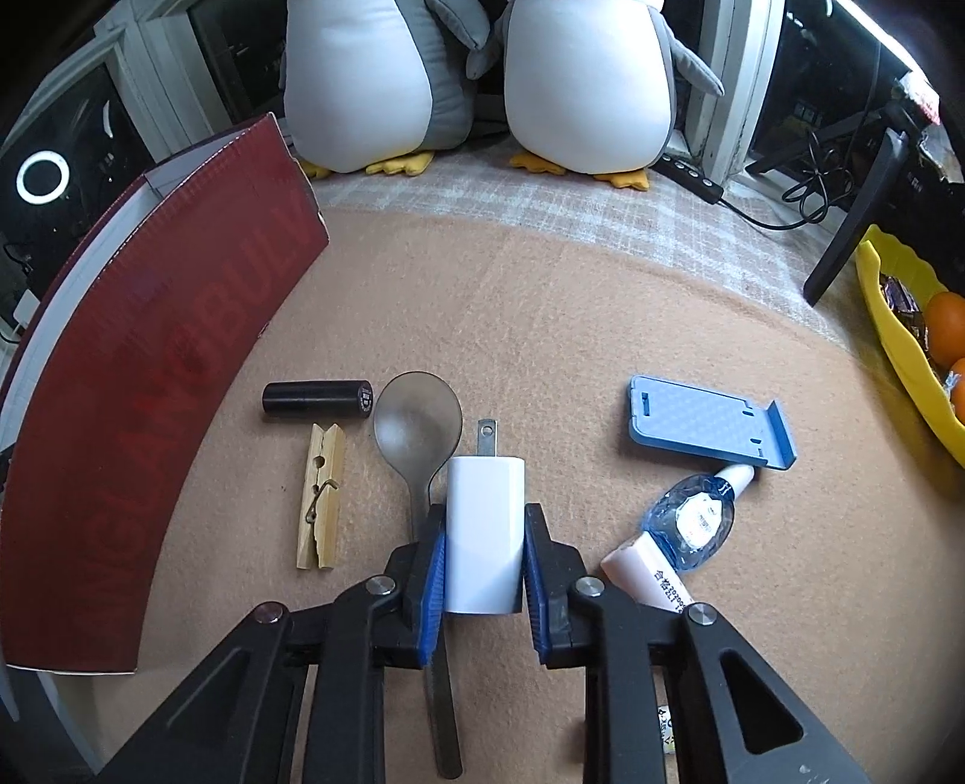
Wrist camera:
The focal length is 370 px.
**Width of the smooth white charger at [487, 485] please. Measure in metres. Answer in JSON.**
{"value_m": 0.022}

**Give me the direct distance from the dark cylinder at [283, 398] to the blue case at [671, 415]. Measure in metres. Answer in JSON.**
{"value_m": 0.165}

